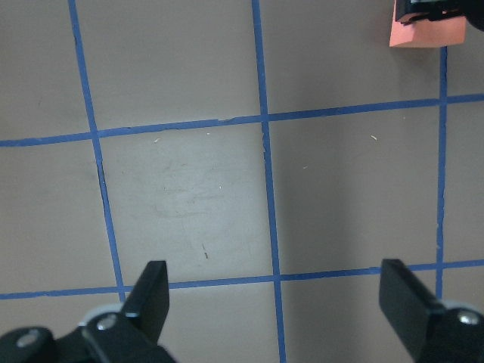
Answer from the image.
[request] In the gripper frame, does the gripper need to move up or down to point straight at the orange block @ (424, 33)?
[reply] Up.
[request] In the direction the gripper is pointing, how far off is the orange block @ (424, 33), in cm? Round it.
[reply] ~28 centimetres.
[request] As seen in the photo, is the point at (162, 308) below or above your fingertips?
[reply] Below.
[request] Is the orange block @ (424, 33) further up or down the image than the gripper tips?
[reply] Up.
